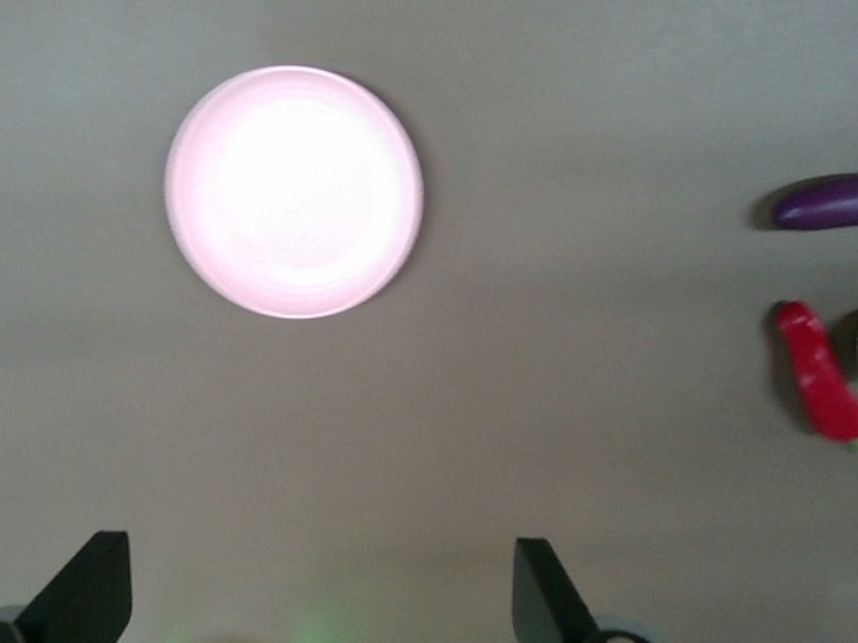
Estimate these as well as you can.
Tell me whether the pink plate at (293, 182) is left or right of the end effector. Relative to my fingers, the pink plate at (293, 182) is on my left.
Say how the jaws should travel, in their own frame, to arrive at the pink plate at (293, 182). The fingertips will meet the pink plate at (293, 182) after a gripper-frame move of 0.047 m left, 0.148 m up and 0.381 m forward.
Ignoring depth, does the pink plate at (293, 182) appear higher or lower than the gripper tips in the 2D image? The pink plate at (293, 182) is higher in the 2D image.
